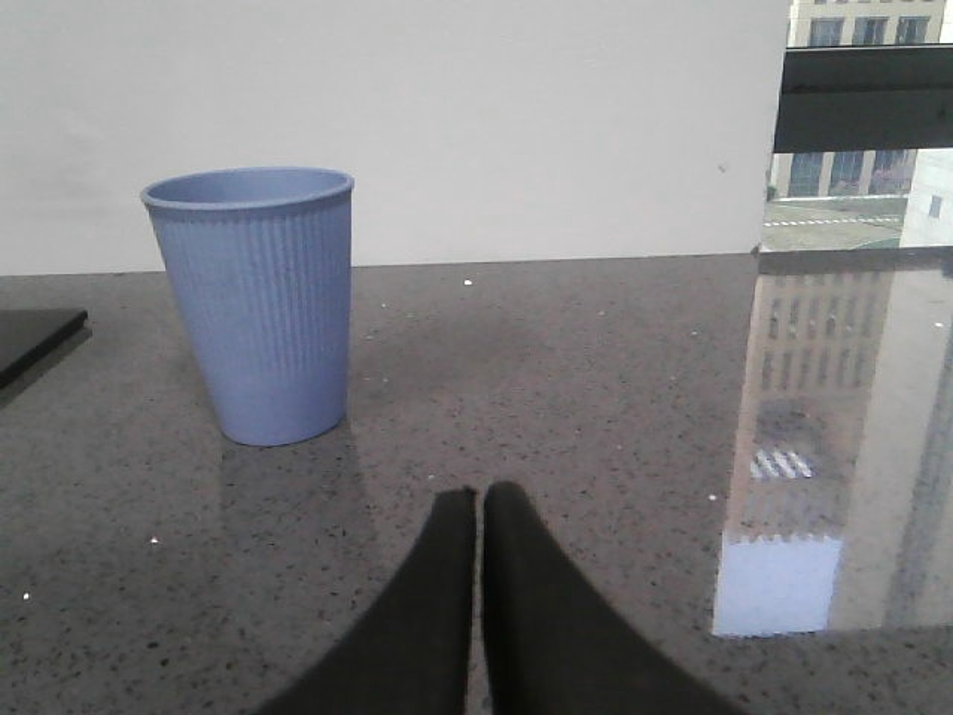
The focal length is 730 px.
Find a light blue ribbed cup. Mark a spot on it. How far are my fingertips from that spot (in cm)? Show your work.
Where the fingertips would meet: at (486, 540), depth ≈ 11.7 cm
Light blue ribbed cup: at (253, 239), depth ≈ 26.9 cm
Ahead = object depth - fingertip depth = 26.9 - 11.7 = 15.2 cm
Right of the fingertips ≈ -8.5 cm
Down from the fingertips ≈ -7.0 cm
Straight-line distance = √(ahead² + right² + down²) = √(15.2² + (-8.5)² + (-7.0)²) = 18.8 cm
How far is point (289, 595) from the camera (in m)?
0.232
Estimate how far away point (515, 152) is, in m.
0.544
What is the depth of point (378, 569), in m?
0.242
